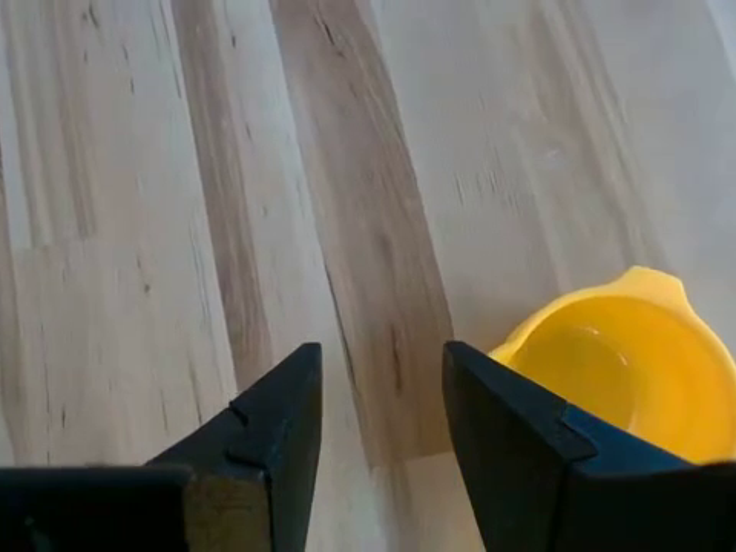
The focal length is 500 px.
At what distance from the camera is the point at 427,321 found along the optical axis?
0.20 metres

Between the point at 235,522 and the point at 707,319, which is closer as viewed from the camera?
the point at 235,522

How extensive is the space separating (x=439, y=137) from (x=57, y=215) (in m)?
0.17

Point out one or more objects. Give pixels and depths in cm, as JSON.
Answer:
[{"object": "yellow cup", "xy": [623, 368], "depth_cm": 19.1}]

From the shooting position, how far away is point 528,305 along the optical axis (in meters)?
0.20

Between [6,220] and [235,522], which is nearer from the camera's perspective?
[235,522]

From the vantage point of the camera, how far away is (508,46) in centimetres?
21.3

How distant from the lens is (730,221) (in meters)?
0.20

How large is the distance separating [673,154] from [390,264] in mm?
122

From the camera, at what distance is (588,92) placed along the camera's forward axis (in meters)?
0.21

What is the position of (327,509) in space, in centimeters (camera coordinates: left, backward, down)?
(1.6, -18.8, 8.9)

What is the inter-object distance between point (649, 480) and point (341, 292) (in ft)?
0.52

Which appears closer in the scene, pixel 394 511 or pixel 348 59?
pixel 394 511

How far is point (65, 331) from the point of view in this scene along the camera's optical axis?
0.654 feet

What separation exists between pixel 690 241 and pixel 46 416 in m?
0.27

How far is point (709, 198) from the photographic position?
20.2 centimetres

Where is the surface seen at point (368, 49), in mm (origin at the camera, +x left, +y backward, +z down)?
(0, -215, -98)

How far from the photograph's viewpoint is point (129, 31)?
219 millimetres
